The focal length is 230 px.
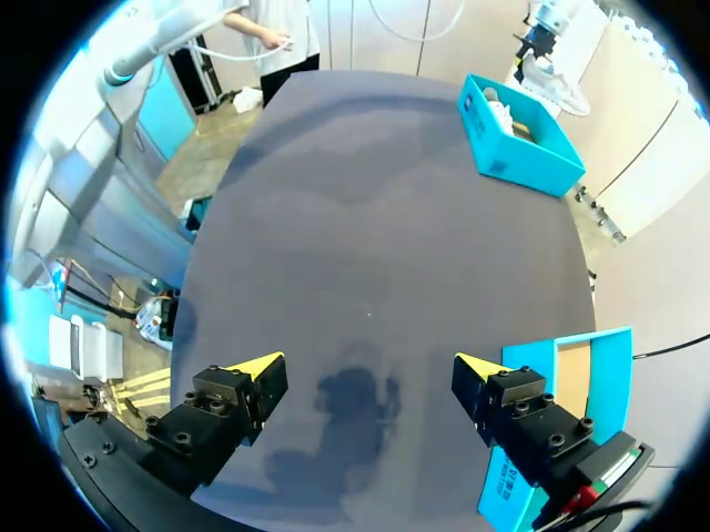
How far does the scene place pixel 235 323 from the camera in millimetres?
364

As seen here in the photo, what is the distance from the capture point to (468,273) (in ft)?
1.35

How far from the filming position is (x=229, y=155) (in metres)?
1.50

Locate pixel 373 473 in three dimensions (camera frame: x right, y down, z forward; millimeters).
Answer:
(5, 340, 286)

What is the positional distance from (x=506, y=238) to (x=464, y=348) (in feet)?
0.83

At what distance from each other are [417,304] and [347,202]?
240mm

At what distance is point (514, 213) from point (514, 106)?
1.621 ft

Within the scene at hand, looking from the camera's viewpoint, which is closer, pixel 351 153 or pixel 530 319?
pixel 530 319

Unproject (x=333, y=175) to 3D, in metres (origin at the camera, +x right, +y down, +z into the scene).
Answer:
(-0.081, -0.212, 0.475)

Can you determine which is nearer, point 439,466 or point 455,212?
point 439,466

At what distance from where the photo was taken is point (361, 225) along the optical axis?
0.43 m

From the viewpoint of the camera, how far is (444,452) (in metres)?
0.30

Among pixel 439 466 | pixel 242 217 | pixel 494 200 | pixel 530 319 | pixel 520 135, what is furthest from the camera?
pixel 520 135

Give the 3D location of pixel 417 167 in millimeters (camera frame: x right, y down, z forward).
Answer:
(109, -241, 493)

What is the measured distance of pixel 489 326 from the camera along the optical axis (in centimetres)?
37.8

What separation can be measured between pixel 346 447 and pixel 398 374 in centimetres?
15.6

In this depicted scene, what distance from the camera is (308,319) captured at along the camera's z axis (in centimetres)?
37.3

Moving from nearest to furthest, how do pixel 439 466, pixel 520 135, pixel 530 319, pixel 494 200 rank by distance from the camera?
pixel 439 466 < pixel 530 319 < pixel 494 200 < pixel 520 135

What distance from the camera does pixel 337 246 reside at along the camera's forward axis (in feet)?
1.37

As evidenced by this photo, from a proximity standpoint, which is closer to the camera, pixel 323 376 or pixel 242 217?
pixel 323 376

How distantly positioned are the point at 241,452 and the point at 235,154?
0.70 metres

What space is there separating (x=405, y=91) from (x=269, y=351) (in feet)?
2.84

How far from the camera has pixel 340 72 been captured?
0.68 meters
